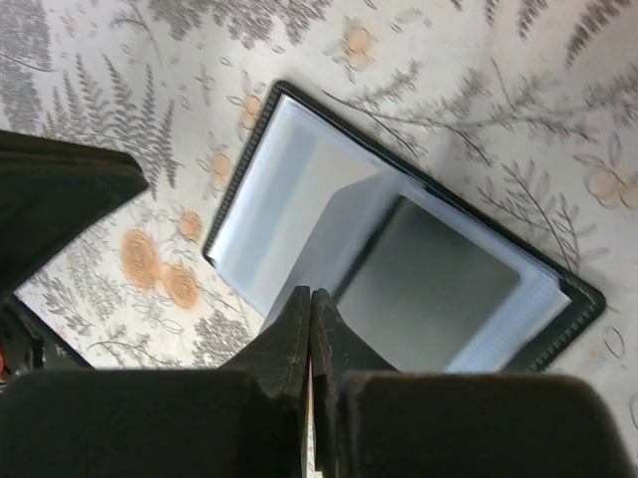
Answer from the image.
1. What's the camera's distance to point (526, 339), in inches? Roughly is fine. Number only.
6
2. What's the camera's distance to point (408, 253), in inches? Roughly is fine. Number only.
7
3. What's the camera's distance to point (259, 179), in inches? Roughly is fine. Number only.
9
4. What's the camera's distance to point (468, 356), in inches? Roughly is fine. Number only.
7
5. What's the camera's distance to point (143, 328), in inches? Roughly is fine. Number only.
11
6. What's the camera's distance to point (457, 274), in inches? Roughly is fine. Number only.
7
